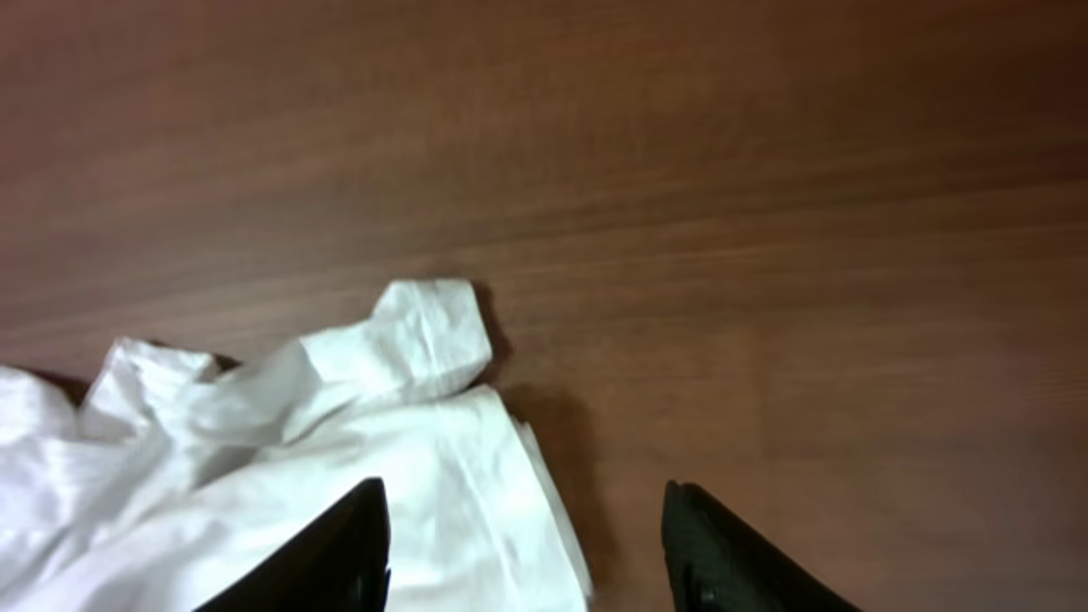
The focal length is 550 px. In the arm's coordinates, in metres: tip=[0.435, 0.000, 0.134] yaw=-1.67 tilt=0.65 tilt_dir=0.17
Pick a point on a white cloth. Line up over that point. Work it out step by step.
White cloth: at (164, 481)
Spot straight below the gripper: (606, 452)
Gap right in the picture: about -0.210 m
Gap up in the picture: about -0.018 m
Picture right, in the arm's axes = (cos(yaw), sin(yaw)) = (cos(-1.67), sin(-1.67)) = (-0.099, -0.995)
Picture up, in the arm's axes = (-sin(yaw), cos(yaw)) = (0.995, -0.099)
Move = gap right * picture right + gap up * picture up = -0.210 * (-0.099, -0.995) + (-0.018) * (0.995, -0.099) = (0.003, 0.211) m
Target = tip + move = (0.435, 0.000) + (0.003, 0.211) = (0.438, 0.211) m
Length of the move = sqrt(0.003^2 + 0.211^2) = 0.211 m
Lined up before moving (within 0.02 m)? 0.211 >= 0.02, so no
